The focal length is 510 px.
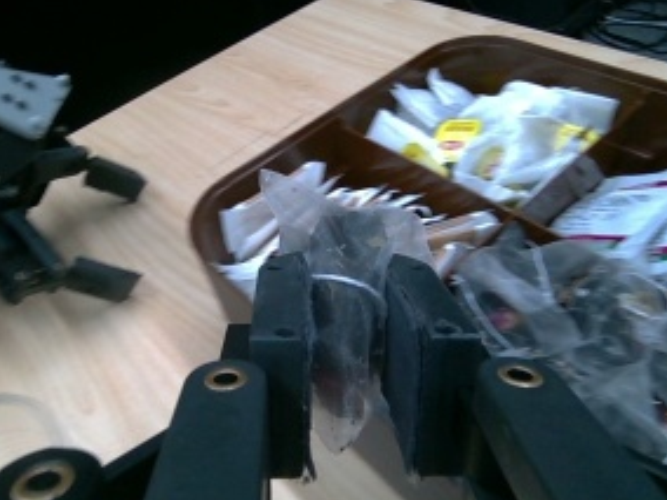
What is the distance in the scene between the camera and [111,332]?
29.4cm

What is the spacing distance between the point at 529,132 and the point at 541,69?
0.07m

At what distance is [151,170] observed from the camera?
0.40m

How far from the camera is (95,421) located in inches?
10.08

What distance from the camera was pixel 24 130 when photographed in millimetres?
242

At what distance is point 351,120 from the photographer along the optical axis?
0.32m

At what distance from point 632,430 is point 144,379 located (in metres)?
0.22

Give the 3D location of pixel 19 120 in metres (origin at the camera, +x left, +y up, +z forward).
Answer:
(0.154, 0.064, 0.241)

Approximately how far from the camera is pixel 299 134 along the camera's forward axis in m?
0.30

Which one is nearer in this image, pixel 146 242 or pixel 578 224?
pixel 578 224

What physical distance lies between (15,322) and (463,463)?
317mm

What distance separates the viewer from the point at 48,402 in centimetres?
26.6

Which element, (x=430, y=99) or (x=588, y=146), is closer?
(x=588, y=146)

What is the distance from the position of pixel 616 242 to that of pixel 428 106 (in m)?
0.14

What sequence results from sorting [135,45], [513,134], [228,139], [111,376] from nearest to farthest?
[111,376], [513,134], [228,139], [135,45]

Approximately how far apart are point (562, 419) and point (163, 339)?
259 millimetres

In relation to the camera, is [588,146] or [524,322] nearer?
[524,322]

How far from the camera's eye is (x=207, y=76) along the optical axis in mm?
488

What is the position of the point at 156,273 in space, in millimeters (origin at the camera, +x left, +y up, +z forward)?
(115, -15, 322)

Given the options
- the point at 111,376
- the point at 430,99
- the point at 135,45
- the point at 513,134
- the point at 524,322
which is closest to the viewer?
the point at 524,322

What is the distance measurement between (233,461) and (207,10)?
121.7cm

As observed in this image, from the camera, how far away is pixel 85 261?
0.920 ft

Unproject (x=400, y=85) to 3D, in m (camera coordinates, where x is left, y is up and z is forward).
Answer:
(-0.043, 0.107, 0.338)
